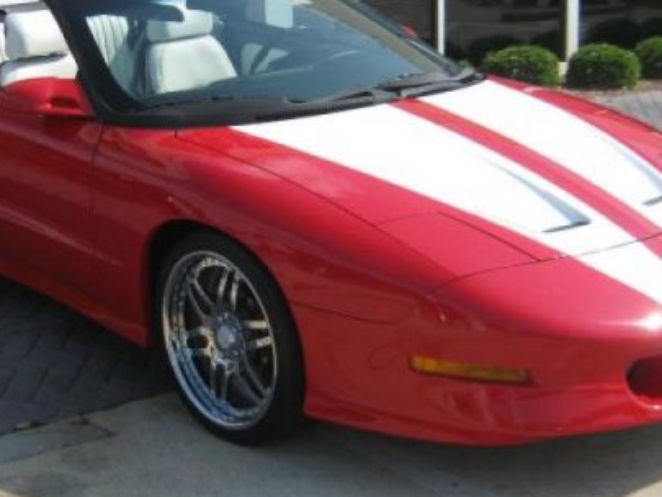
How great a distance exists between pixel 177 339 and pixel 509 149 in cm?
129

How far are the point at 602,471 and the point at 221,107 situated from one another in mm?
1784

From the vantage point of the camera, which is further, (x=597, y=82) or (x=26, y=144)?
(x=597, y=82)

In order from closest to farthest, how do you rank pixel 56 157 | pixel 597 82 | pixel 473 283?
pixel 473 283
pixel 56 157
pixel 597 82

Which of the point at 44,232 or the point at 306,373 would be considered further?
the point at 44,232

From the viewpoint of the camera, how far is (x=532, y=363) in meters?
3.95

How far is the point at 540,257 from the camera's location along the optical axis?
4146mm

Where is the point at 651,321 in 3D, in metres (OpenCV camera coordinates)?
(0.91, 0.20, 4.03)

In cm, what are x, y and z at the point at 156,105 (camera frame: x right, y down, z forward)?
(-62, -51, 497)

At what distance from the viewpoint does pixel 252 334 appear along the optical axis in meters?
4.45

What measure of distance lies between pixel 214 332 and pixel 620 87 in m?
8.12

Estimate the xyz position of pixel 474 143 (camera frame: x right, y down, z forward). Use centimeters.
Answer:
(49, -36, 475)

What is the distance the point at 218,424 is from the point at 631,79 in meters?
8.17

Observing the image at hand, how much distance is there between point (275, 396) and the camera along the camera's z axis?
4342 mm

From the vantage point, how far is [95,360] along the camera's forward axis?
17.6 ft

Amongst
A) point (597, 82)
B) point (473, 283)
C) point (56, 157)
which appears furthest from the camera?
point (597, 82)

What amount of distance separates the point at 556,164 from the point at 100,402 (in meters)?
1.80

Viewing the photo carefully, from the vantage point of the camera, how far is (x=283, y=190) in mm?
4338

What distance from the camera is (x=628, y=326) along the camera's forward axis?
4.00 meters

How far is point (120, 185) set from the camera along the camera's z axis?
4.78m

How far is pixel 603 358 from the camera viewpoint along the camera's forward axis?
156 inches

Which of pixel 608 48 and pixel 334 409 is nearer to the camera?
pixel 334 409

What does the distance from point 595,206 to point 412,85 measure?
1087 millimetres
